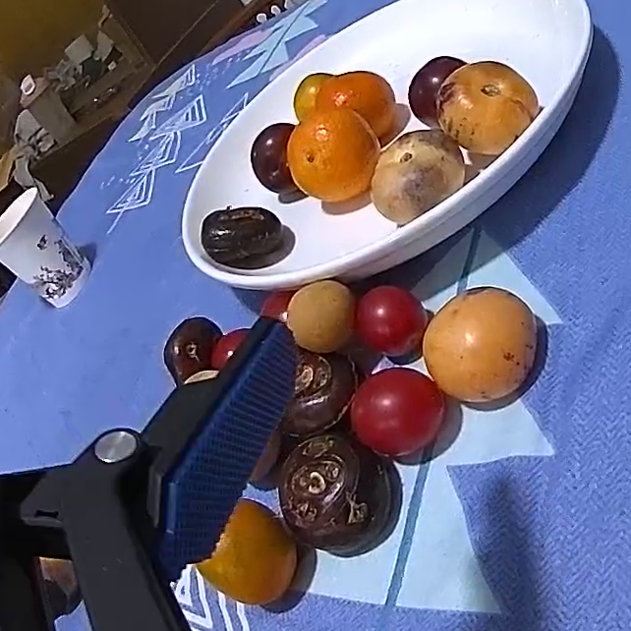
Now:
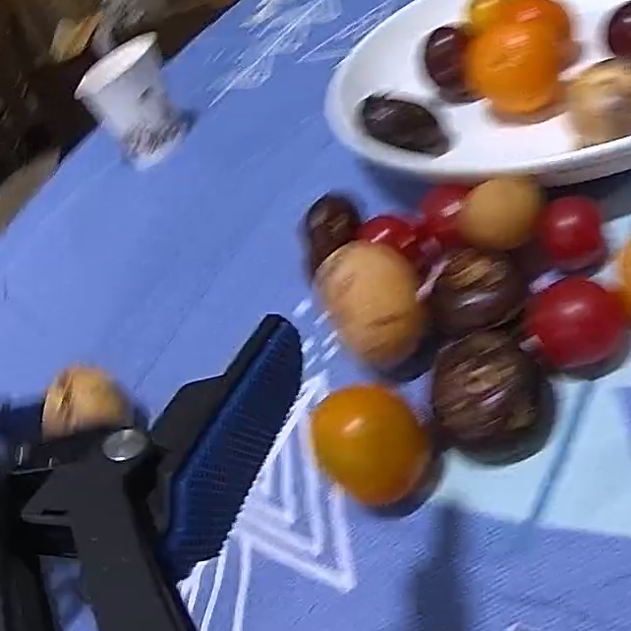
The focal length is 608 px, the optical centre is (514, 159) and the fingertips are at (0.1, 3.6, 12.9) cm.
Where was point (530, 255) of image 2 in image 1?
[353, 351]
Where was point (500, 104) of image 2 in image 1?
[323, 198]
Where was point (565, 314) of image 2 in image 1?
[382, 407]
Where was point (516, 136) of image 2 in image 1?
[348, 223]
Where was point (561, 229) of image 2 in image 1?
[376, 320]
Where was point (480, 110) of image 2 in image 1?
[317, 202]
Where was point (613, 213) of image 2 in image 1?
[433, 289]
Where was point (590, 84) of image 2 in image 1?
[393, 163]
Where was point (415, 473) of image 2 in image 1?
[286, 571]
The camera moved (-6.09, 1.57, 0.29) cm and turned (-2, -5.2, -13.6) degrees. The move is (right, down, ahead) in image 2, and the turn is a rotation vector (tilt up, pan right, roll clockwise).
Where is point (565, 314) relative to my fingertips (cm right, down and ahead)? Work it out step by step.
Same point in image 1: (382, 407)
Lens distortion: too large to triangulate
Estimated depth ≈ 18.2 cm
Right of the camera ≈ 1.6 cm
Down from the camera ≈ 4.8 cm
Offset = (right, down, depth) - fingertips = (1.6, 4.8, 18.2) - (0.1, 3.6, 12.9) = (1.5, 1.2, 5.3) cm
Between the fingers? no
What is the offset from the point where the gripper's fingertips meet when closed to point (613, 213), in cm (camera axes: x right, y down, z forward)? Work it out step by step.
Same point in image 1: (433, 289)
Lens distortion: small
Without the rotation = (433, 289) rotated by (2, 5.2, 13.6) degrees = (463, 250)
Shift in x = 463 - 613 = -150 px
Pixels from centre = 463 - 514 = -51 px
Depth = (focal length * move right - pixels from centre * move ahead) / shift = (608 * (-6.09) - (-51) * 0.29) / (-150) = (-3702.72 - (-14.79)) / (-150) = -3687.93 / (-150) = 24.6 cm
Right of the camera = (x - centre x) * depth / focal length = (613 - 514) * 24.6 / 608 = 4.0 cm
Down from the camera = (y - centre y) * depth / focal length = (213 - 159) * 24.6 / 608 = 2.2 cm
Offset = (right, down, depth) - fingertips = (4.0, 2.2, 24.6) - (0.1, 3.6, 12.9) = (3.9, -1.4, 11.7) cm
Between the fingers? no
